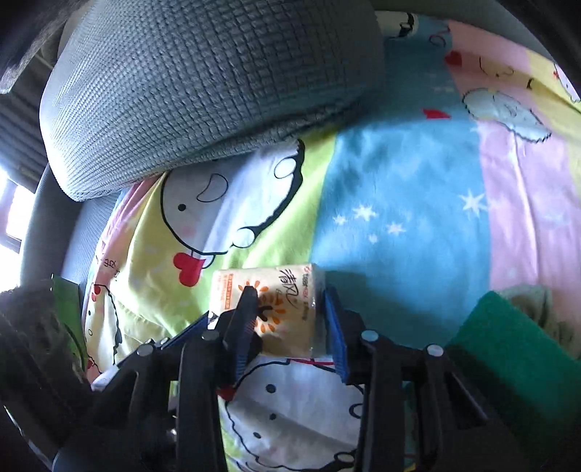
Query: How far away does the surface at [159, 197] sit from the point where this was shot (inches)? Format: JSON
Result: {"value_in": 8.2}
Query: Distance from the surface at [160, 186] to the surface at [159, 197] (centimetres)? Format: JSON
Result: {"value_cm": 1.4}
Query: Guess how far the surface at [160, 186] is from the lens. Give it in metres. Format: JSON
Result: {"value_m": 0.210}
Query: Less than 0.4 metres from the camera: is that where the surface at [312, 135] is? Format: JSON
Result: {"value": true}
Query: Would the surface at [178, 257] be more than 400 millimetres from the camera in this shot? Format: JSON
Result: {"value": false}
